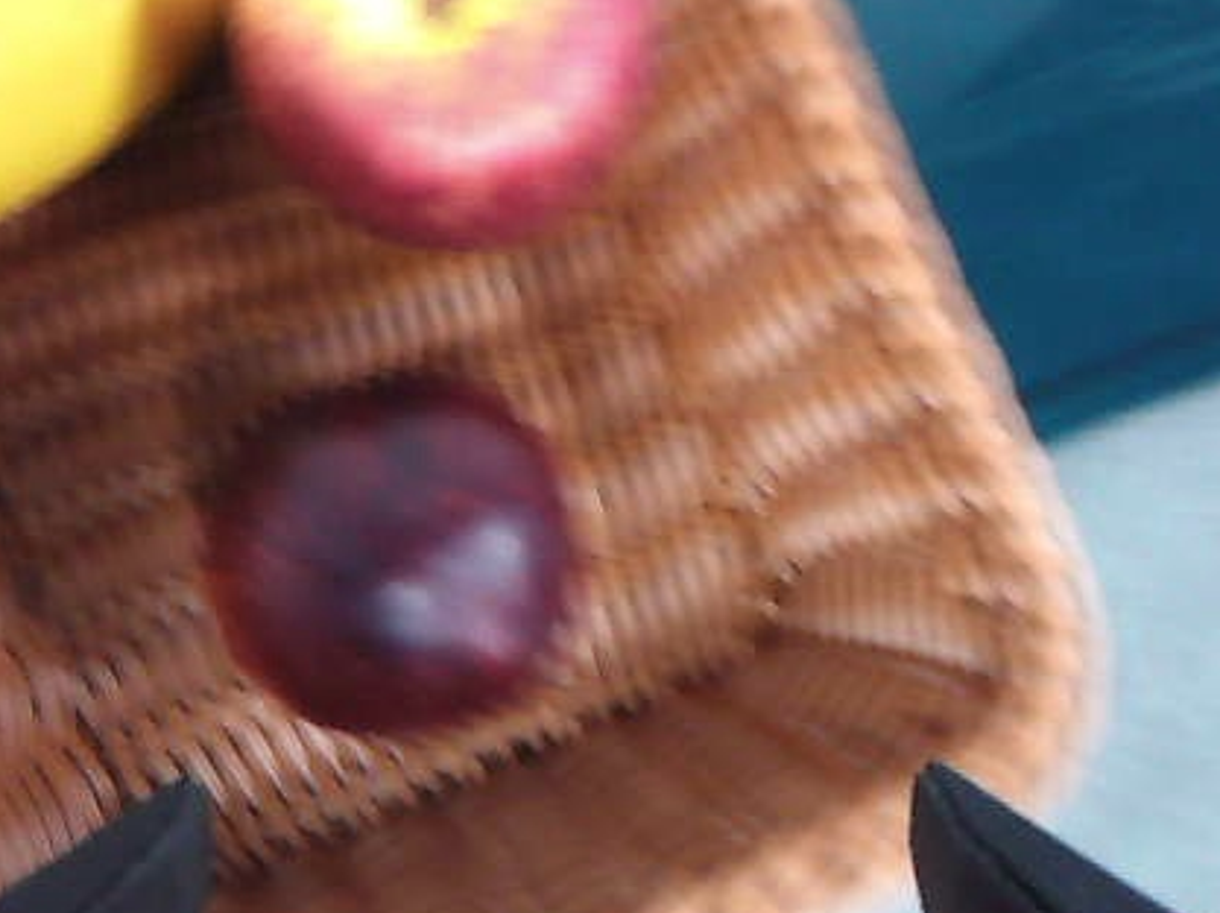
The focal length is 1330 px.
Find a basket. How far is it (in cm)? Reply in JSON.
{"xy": [838, 548], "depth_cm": 24.9}
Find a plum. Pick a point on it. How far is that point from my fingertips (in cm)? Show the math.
Where the fingertips would meet: pixel (576, 809), depth ≈ 12.3 cm
Plum: pixel (393, 554), depth ≈ 19.1 cm
Forward = object depth - fingertip depth = 19.1 - 12.3 = 6.8 cm
Right of the fingertips ≈ -2.6 cm
Down from the fingertips ≈ -2.0 cm
Distance = √(forward² + right² + down²) = √(6.8² + (-2.6)² + (-2.0)²) = 7.5 cm
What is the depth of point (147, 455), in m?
0.248
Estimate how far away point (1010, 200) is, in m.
0.296
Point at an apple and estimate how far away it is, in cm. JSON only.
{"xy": [440, 7], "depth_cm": 20.4}
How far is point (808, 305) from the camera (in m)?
0.237
